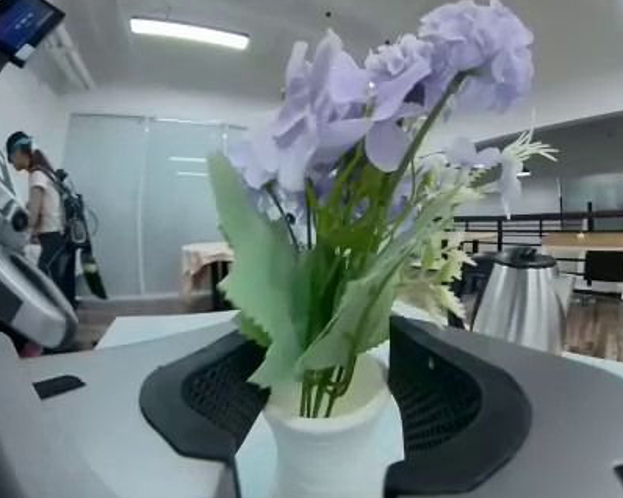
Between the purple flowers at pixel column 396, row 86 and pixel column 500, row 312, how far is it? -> ~0.35 m
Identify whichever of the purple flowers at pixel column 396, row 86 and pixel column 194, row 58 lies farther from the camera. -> pixel column 194, row 58
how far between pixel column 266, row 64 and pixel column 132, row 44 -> ~1.92 m
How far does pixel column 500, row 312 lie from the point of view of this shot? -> ~0.27 m
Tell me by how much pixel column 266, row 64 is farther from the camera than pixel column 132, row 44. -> ~0.90 m
